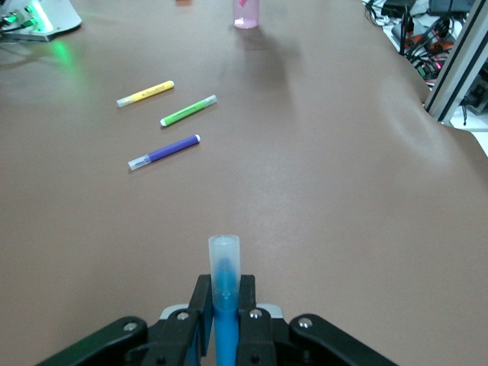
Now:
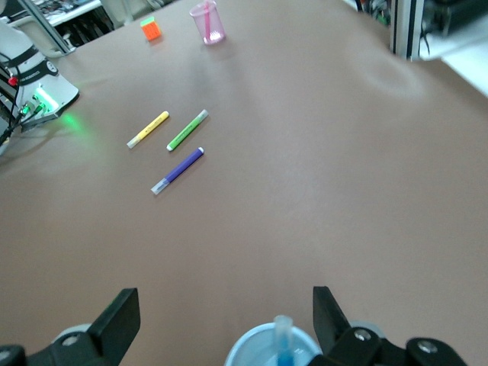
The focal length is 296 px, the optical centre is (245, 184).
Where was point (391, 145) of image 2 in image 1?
[402, 206]
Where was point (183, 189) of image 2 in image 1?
[164, 174]
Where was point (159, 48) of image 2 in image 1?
[186, 11]
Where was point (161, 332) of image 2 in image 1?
hidden
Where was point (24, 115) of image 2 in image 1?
[8, 24]
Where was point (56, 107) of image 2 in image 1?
[49, 29]
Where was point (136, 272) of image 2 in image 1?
[80, 254]
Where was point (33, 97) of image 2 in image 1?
[26, 9]
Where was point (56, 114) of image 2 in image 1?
[46, 37]
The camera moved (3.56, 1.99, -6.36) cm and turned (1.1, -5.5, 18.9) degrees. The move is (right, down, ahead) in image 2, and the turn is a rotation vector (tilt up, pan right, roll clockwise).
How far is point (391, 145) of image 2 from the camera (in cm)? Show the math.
In image 1: (402, 206)
Lens distortion: small
Corrected for the turn = (402, 206) rotated by (-1.1, 5.5, -18.9) degrees = (440, 153)
Parallax in x = 440 - 391 = 49 px
Pixels from centre = 440 - 245 = 195 px
Depth = (focal length × move right - pixels from centre × move ahead) / parallax = (296 × 3.56 - 195 × (-6.36)) / 49 = (1053.76 - (-1240.2)) / 49 = 2293.96 / 49 = 46.8 cm
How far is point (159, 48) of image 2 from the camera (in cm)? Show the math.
In image 1: (186, 11)
Lens distortion: small
Corrected for the turn = (186, 11) rotated by (-1.1, 5.5, -18.9) degrees = (165, 45)
Parallax in x = 165 - 159 = 6 px, too small to triangulate
Depth ≈ 112.0 cm
